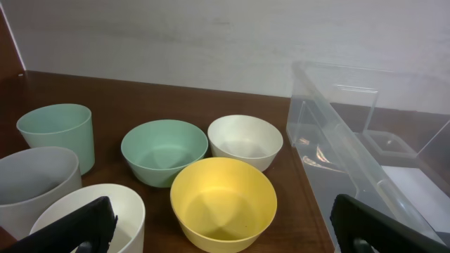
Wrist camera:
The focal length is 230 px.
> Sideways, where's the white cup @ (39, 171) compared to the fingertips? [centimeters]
left by 19.6 cm
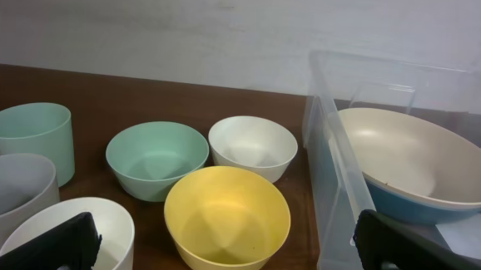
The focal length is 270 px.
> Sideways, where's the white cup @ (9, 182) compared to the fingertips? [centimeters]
left by 19.6 cm
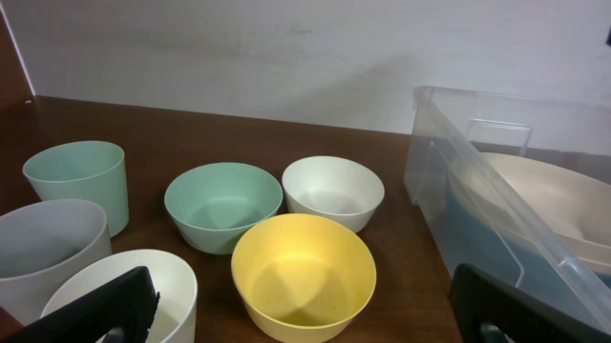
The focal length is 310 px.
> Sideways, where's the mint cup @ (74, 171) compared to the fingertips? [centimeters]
left by 23.5 cm
